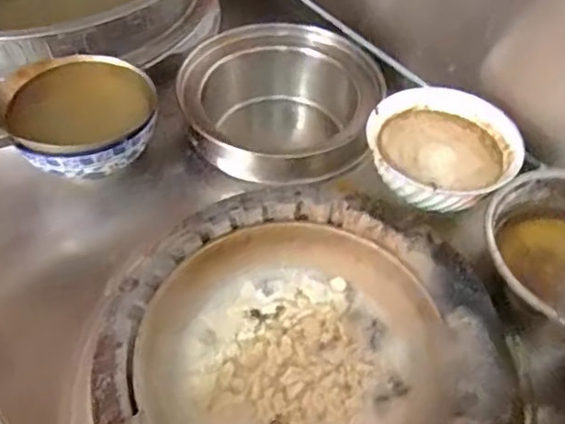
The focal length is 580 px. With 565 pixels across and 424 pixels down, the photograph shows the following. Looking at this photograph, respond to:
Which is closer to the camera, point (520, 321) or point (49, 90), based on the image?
point (520, 321)

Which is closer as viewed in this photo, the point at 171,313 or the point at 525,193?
the point at 171,313

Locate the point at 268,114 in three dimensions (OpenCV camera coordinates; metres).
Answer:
(-0.023, -0.167, 0.985)

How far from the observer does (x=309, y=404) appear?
601 mm

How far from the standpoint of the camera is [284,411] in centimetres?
59.7

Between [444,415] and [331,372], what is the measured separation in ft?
0.420

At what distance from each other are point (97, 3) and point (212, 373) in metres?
1.035

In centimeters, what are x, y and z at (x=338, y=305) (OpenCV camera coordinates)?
(6.5, 10.8, 67.2)

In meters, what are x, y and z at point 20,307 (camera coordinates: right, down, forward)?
(-0.404, 0.148, 0.902)

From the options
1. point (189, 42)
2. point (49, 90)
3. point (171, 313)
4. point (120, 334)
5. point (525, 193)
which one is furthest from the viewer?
point (189, 42)

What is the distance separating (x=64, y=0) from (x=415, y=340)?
110.6 cm

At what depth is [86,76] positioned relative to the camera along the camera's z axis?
2.661 ft

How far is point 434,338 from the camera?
0.633m

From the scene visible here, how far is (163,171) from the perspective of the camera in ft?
2.764

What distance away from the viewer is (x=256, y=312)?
2.183 ft

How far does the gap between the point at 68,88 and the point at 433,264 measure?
0.548 meters

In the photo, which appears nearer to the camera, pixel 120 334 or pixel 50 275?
pixel 120 334

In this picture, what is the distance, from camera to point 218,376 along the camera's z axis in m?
0.614

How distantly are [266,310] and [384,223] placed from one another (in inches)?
6.58

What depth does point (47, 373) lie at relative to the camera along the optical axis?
35.74 inches

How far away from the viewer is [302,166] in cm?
78.9

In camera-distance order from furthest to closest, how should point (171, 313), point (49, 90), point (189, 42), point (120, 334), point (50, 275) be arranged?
1. point (189, 42)
2. point (50, 275)
3. point (49, 90)
4. point (171, 313)
5. point (120, 334)

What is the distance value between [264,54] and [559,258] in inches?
20.96
